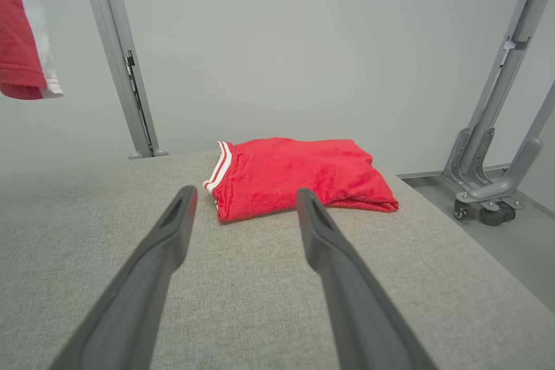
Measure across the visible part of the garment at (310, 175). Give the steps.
Physical size ≈ 21.5 cm
Endpoints: (203, 182), (378, 172)
Size in the image = sqrt((378 - 203)^2 + (182 - 172)^2) = 175 px
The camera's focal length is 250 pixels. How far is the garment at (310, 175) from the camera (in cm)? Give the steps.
Depth = focal length * physical size / size in the image = 250 * 21.5 / 175 = 30.7 cm
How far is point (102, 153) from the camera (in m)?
0.69
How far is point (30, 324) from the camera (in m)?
0.18
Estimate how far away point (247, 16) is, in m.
0.57
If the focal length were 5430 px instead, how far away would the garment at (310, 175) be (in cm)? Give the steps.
Depth = focal length * physical size / size in the image = 5430 * 21.5 / 175 = 667.1 cm
